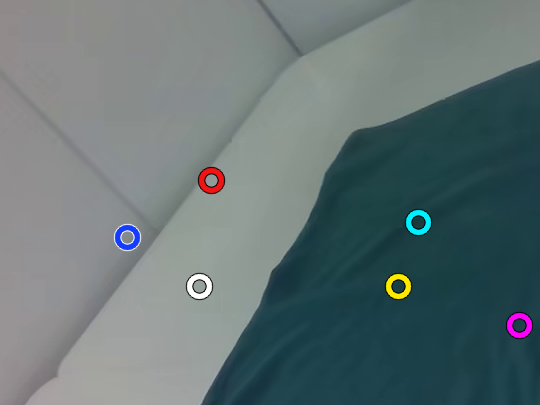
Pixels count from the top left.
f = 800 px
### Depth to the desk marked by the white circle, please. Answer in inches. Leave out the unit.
31.4

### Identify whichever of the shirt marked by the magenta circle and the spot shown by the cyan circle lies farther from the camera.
spot shown by the cyan circle

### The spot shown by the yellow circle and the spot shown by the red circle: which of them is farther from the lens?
spot shown by the red circle

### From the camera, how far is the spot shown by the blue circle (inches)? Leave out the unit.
39.8

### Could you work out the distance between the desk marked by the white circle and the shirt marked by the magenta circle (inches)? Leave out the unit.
16.4

